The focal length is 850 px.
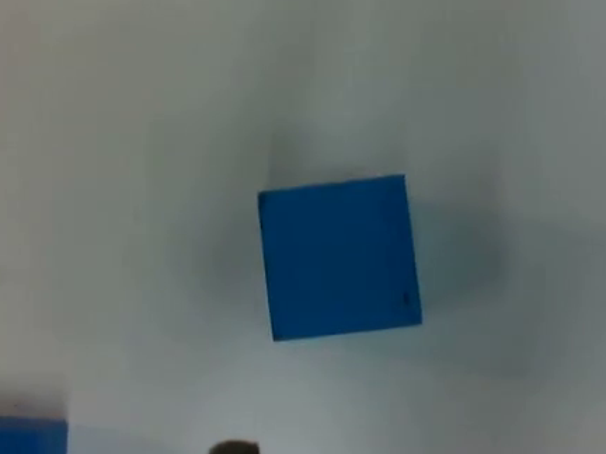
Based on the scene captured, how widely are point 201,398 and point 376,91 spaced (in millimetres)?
133

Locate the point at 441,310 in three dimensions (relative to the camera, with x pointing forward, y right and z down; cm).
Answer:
(31.5, 5.1, 3.1)

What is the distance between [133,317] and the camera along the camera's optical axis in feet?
1.040

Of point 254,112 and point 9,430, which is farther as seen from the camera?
point 254,112

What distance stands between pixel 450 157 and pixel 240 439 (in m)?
0.132

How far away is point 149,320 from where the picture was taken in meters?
0.317

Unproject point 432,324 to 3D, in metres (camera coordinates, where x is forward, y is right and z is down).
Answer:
(0.314, 0.048, 0.036)

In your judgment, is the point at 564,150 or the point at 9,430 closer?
the point at 9,430

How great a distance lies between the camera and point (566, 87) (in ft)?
1.068

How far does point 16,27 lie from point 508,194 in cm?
19.8

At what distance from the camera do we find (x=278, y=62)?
1.083ft

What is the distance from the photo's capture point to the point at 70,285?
1.048 feet

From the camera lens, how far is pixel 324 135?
0.325 m

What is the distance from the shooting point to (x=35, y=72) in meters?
0.332

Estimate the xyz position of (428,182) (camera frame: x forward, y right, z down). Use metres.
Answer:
(0.322, 0.047, -0.017)

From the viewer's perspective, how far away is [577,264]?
12.43 inches

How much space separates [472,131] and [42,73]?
0.165 meters

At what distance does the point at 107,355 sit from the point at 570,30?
212 mm

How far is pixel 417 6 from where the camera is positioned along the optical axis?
33.2 cm

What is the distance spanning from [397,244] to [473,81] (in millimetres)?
92
